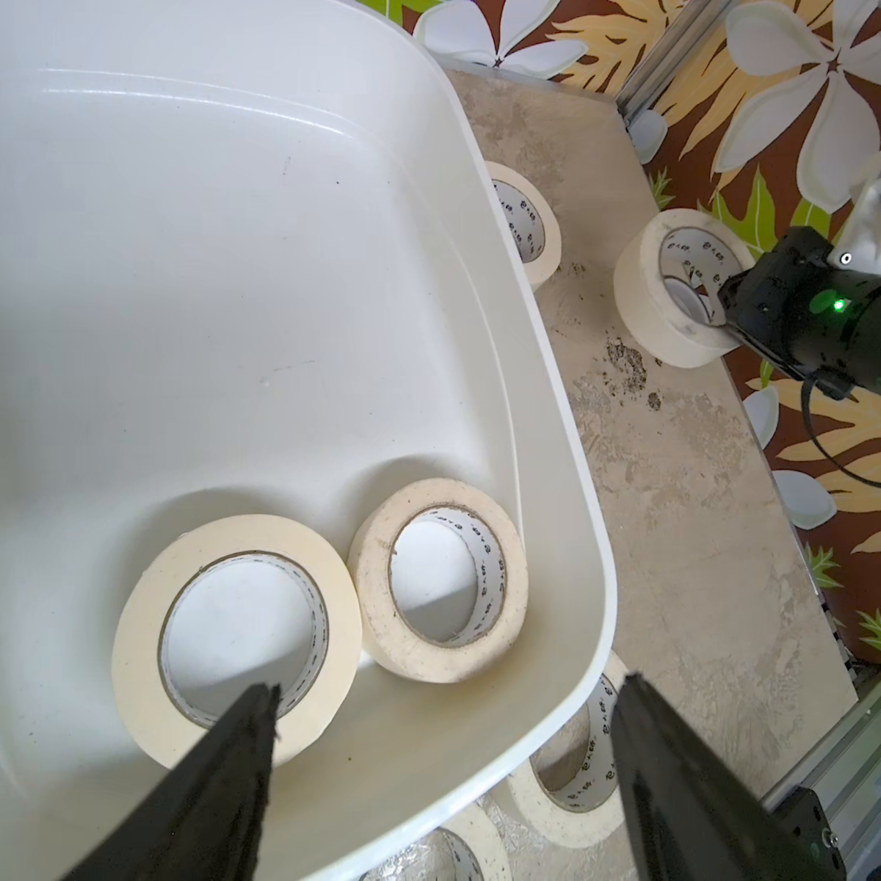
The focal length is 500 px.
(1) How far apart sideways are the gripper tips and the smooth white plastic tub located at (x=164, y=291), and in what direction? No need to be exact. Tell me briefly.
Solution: Estimate: 0.19 m left.
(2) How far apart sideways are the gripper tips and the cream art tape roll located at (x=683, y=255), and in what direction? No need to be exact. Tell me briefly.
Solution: Estimate: 0.19 m right.
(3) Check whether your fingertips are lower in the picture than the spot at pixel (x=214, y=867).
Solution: No.
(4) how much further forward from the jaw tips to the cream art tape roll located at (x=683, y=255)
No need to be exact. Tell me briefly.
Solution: That'd be 0.37 m.
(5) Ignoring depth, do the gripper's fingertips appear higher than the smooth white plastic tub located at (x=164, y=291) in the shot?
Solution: No.
